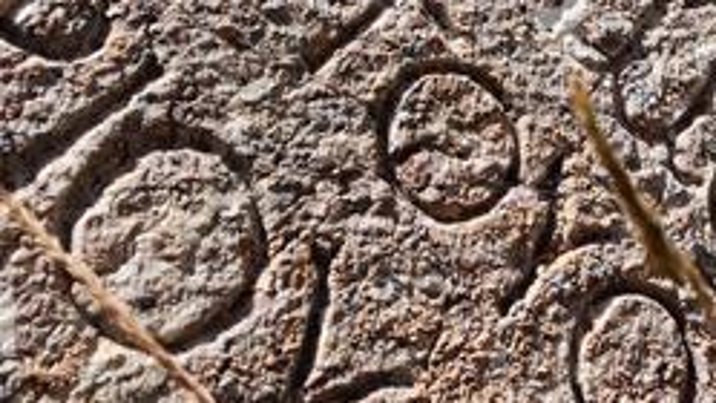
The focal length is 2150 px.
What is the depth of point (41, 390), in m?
0.815
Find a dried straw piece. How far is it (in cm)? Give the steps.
Location: (642, 208)
Endpoints: (570, 76), (708, 318)
Apparent size = sqrt((708 - 570)^2 + (318 - 76)^2) = 279 px
True size: about 8.0 cm
Depth = focal length * true size / apparent size = 2150 * 8.0 / 279 = 61.6 cm
